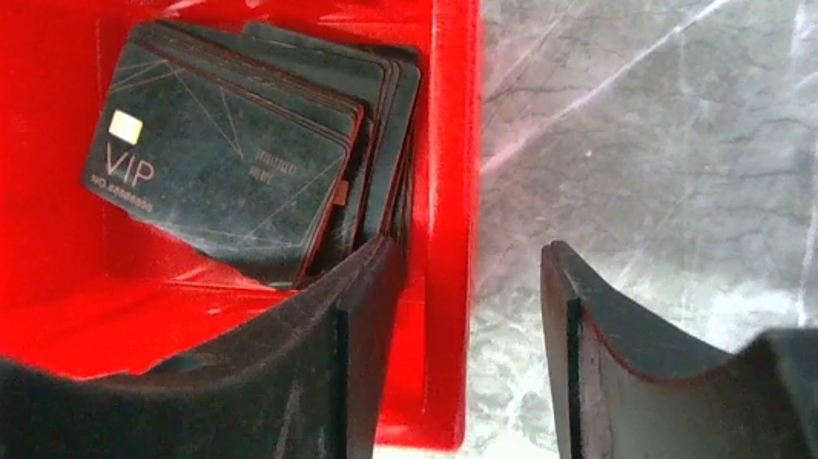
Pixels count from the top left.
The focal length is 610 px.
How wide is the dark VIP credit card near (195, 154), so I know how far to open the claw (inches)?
2.2 in

